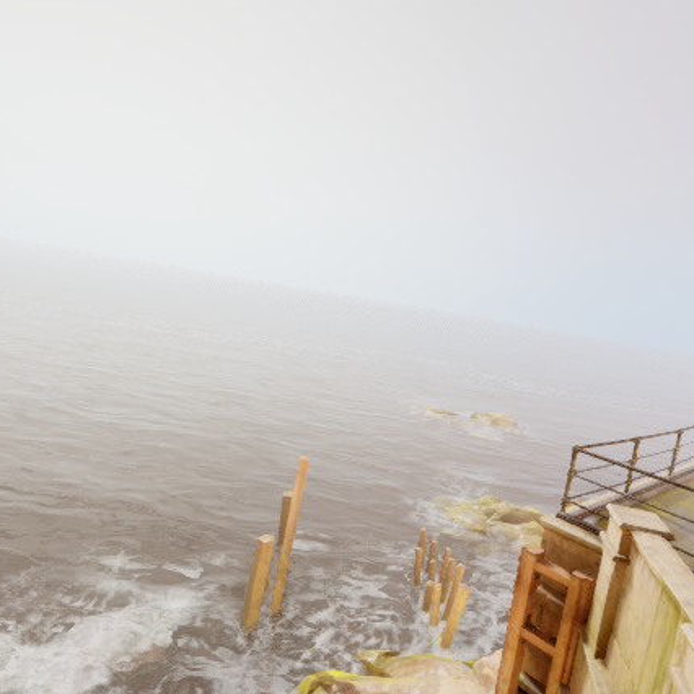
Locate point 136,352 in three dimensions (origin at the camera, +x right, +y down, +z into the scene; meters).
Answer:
(-24.87, 1.00, 65.80)

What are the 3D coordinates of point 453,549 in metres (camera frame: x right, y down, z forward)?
(5.08, 9.57, 23.69)

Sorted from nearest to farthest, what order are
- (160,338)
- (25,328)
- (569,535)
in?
(569,535)
(25,328)
(160,338)

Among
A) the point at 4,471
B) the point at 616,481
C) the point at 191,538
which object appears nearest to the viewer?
the point at 191,538

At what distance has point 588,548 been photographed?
6143mm

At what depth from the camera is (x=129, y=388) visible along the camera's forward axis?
4765 cm

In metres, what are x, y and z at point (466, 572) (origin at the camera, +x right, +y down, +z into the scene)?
(5.44, 10.18, 22.58)

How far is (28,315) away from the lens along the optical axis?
8398 centimetres

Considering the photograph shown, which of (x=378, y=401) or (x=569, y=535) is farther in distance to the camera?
(x=378, y=401)

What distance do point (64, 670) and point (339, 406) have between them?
3891 centimetres

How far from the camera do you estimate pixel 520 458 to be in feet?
139

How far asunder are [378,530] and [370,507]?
271cm

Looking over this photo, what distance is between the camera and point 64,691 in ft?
44.3

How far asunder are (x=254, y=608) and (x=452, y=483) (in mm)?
20670

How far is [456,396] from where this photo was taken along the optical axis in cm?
6861

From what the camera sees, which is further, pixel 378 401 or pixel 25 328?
pixel 25 328

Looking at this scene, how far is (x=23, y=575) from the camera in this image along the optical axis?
19.1 metres

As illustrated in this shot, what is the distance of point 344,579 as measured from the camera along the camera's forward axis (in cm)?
2101

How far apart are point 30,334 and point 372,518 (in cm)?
5697

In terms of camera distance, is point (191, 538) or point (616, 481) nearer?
point (191, 538)

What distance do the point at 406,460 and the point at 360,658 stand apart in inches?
913

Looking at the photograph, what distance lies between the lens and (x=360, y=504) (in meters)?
28.8

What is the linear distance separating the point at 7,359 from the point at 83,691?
4651 centimetres
